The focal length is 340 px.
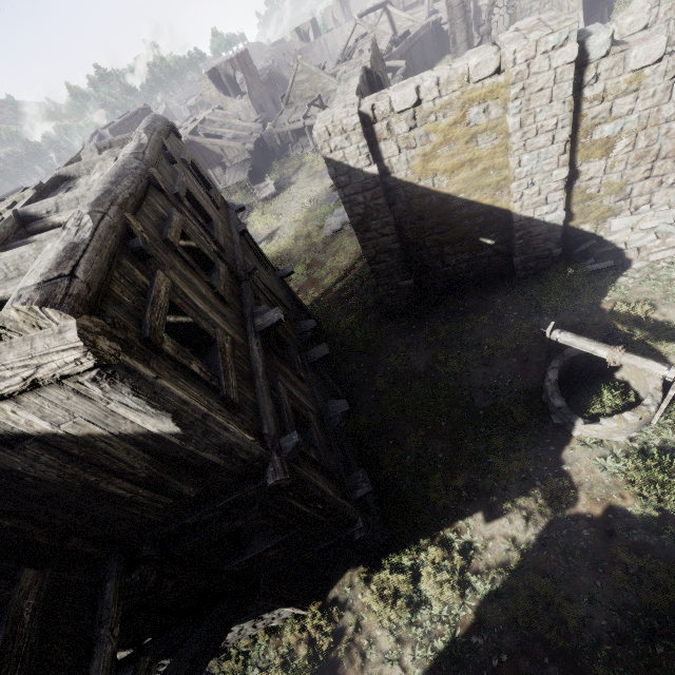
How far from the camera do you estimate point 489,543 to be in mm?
6855

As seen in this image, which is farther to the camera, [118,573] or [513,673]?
[513,673]

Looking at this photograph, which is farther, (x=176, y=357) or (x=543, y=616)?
(x=543, y=616)

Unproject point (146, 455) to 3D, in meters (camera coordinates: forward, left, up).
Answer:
(3.39, 1.93, -1.18)

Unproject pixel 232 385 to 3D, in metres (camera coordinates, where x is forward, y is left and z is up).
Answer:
(4.32, 1.34, -0.61)

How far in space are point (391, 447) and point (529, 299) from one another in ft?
21.2

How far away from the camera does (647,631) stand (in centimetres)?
504

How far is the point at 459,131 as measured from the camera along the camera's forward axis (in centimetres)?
873

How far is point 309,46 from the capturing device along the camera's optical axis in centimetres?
7225

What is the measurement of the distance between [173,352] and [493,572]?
277 inches

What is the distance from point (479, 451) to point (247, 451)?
6.58 m

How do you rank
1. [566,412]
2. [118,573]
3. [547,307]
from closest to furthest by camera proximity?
[118,573] < [566,412] < [547,307]

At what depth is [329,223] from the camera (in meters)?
22.2

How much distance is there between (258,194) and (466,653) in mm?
30709

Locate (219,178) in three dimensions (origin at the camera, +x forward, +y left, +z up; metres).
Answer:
(35.38, 12.33, 16.64)

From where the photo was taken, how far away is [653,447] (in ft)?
21.6

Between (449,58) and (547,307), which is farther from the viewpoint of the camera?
(449,58)

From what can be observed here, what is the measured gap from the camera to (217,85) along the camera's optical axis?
49.2m

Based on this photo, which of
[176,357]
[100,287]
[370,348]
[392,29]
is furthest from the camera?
[392,29]

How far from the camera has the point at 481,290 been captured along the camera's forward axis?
40.5 ft

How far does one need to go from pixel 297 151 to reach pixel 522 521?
117 feet

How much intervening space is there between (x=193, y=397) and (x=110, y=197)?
108 inches

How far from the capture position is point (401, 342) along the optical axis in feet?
42.3
